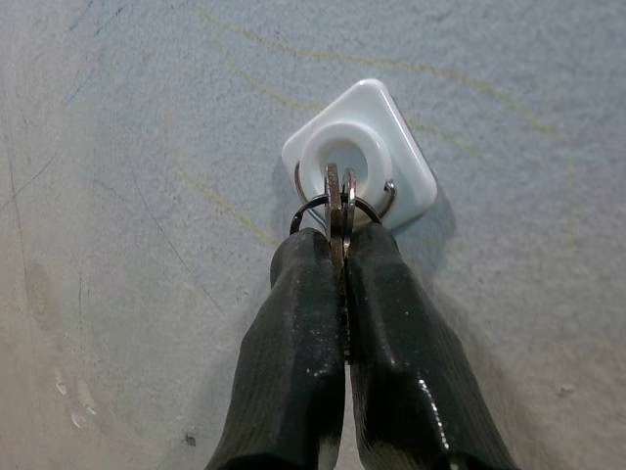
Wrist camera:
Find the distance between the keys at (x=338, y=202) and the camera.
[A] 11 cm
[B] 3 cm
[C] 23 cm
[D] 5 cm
[A]
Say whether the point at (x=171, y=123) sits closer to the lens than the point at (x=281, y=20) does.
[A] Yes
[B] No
[B]
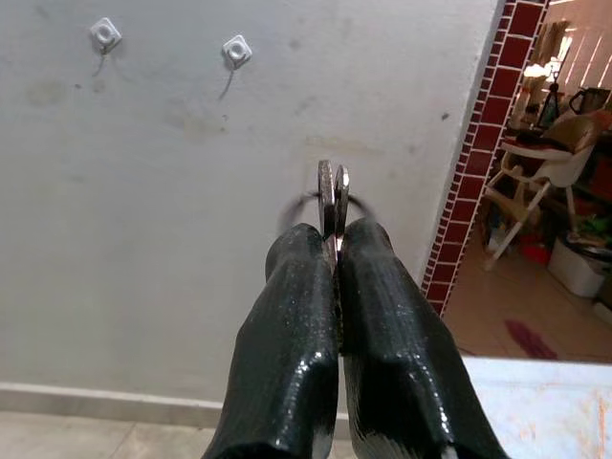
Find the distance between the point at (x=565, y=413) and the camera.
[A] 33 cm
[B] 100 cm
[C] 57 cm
[A]
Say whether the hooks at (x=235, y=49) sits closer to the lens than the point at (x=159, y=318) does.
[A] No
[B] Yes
[B]
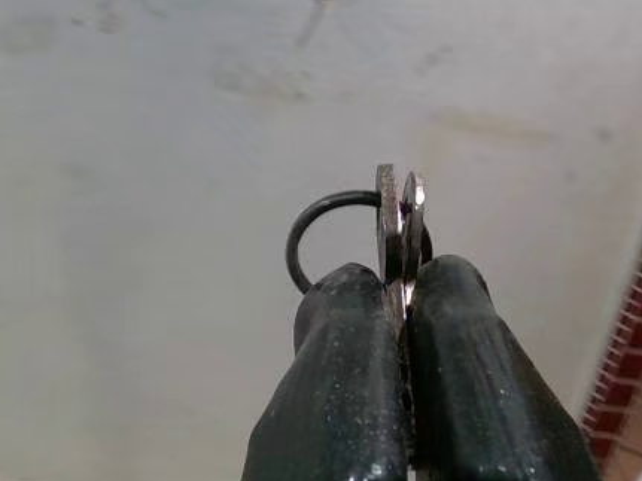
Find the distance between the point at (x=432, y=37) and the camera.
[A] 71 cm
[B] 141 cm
[A]
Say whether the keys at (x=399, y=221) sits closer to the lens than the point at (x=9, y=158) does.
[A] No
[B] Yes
[B]
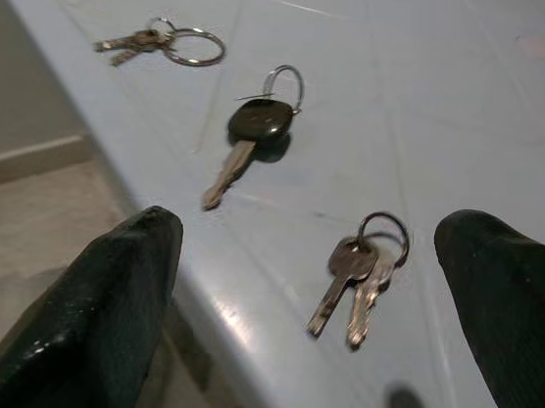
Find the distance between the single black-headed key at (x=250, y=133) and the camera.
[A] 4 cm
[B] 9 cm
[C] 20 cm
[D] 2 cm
[C]
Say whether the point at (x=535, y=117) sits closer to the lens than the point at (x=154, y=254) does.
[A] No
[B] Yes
[A]
